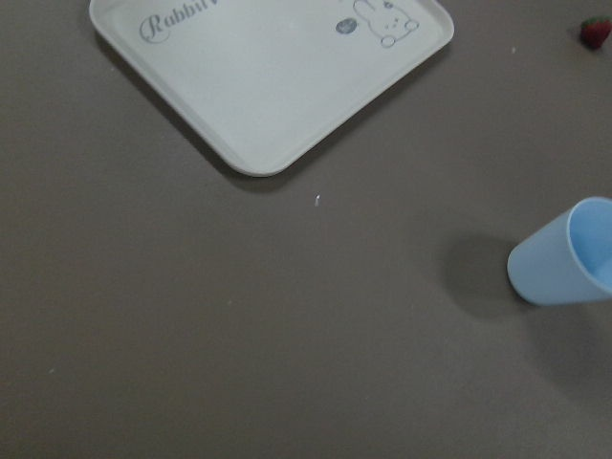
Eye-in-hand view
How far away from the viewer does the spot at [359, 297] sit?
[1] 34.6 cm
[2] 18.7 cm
[1] 34.6 cm
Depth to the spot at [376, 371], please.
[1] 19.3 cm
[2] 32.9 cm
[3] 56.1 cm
[2] 32.9 cm
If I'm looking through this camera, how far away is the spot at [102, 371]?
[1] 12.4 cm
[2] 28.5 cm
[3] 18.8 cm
[2] 28.5 cm
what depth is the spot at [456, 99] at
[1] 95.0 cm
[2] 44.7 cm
[2] 44.7 cm
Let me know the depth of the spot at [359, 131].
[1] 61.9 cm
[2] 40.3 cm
[2] 40.3 cm
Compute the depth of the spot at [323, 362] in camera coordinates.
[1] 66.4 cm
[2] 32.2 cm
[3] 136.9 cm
[2] 32.2 cm
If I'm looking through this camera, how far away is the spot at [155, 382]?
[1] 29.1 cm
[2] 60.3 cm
[1] 29.1 cm
